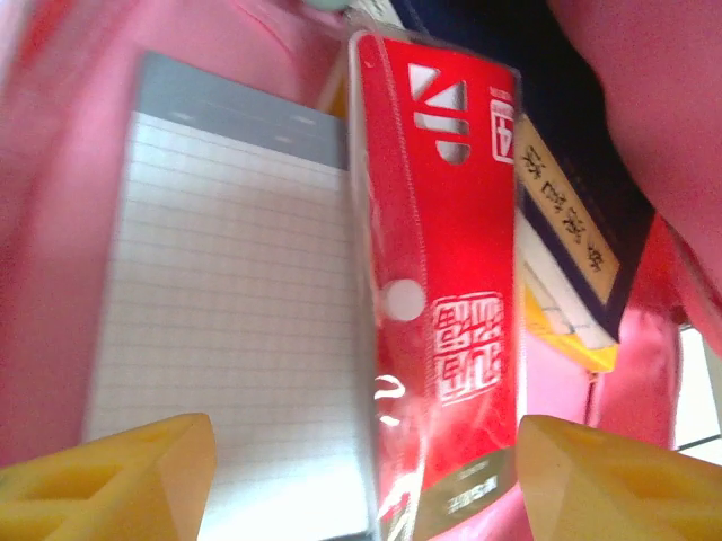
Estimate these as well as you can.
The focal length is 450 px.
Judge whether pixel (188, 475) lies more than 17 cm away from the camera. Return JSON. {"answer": false}
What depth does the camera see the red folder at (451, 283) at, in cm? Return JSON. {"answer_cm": 15.2}
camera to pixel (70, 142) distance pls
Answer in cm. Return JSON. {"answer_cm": 11.6}
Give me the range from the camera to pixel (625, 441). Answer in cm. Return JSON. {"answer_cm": 7.8}
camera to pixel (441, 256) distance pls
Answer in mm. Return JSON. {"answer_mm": 151}
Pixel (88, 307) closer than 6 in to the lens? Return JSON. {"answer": true}
